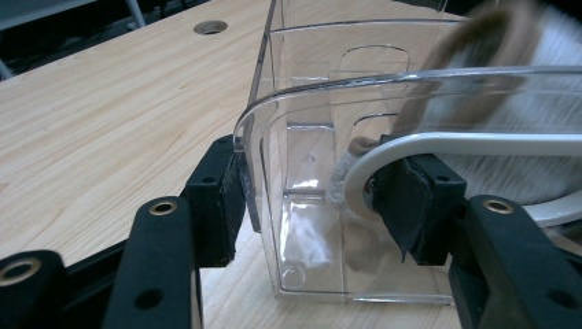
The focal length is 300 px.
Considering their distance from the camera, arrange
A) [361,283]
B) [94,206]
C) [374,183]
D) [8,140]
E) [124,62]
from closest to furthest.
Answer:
[374,183] < [361,283] < [94,206] < [8,140] < [124,62]

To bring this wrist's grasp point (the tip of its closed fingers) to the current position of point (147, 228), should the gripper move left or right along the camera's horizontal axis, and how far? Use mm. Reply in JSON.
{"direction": "left", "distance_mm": 37}

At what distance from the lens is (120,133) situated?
0.926 ft

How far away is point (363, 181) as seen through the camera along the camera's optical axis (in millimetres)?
96

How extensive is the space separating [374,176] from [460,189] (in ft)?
0.096

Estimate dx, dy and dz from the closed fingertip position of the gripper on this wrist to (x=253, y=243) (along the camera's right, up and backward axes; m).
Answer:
(-0.030, -0.058, -0.093)

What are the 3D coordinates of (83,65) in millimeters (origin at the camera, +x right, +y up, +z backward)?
(-265, 127, -376)

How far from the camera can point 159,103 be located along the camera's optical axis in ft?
1.029

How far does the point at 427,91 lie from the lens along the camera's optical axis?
8.3cm

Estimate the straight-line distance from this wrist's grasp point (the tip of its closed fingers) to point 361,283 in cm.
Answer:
10.7

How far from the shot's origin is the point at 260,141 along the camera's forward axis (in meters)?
0.093

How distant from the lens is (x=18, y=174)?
0.817 ft

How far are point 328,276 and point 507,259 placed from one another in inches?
5.05

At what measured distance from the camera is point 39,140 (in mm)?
278

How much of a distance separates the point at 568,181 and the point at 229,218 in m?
0.111

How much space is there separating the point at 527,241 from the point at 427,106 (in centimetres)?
4.2

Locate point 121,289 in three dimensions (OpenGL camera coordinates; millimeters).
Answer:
(-30, -22, -53)

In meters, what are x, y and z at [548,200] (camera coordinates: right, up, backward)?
(0.091, -0.013, -0.104)

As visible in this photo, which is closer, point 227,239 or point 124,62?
point 227,239

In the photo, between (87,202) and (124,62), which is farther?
(124,62)

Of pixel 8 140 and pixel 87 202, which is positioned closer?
pixel 87 202

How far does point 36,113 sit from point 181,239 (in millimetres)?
351

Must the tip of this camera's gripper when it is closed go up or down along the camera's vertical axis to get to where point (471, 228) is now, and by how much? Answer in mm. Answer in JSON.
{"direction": "down", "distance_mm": 20}

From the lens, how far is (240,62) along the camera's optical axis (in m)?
0.365

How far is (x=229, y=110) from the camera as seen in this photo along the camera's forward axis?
11.88 inches

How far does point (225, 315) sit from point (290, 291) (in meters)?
0.040

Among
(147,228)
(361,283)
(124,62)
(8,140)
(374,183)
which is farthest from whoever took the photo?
(124,62)
